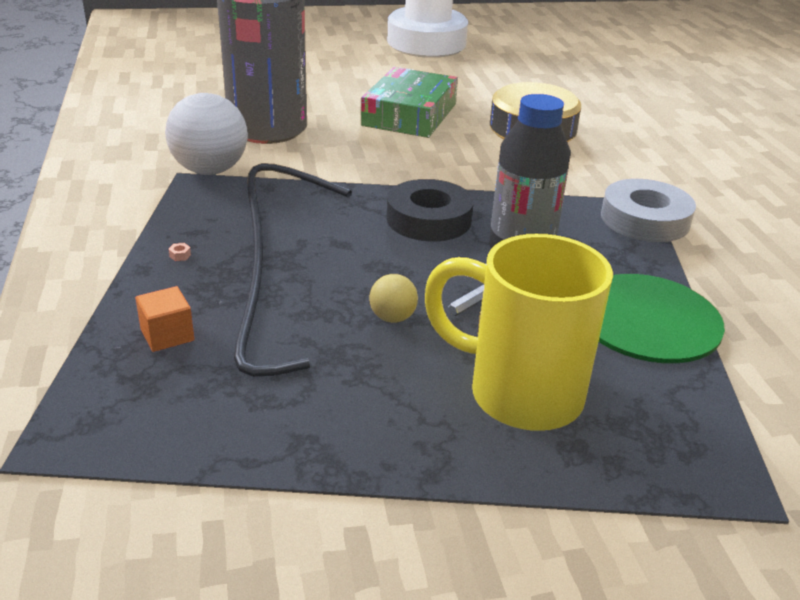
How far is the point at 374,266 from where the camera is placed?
0.611m

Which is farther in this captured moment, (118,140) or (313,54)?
(313,54)

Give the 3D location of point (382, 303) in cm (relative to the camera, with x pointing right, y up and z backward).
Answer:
(-1.1, -0.2, -53.8)

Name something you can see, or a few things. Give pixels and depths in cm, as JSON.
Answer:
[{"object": "ball", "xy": [206, 134], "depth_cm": 67.5}]

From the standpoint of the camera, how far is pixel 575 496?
1.437 feet

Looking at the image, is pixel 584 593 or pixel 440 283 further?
pixel 440 283

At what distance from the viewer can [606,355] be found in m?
0.536

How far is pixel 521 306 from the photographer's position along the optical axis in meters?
0.435

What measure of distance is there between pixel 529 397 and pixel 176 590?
0.672 feet

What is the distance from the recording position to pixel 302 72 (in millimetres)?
762

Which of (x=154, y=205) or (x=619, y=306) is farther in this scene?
(x=154, y=205)

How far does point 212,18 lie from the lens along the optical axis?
108.4cm

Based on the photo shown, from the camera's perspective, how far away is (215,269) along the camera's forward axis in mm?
600

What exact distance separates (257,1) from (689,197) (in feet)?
1.268

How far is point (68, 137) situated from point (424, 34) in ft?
1.366

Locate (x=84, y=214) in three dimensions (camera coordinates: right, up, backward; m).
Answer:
(-0.245, 0.066, -0.661)

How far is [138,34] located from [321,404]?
707mm

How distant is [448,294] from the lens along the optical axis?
0.586 metres
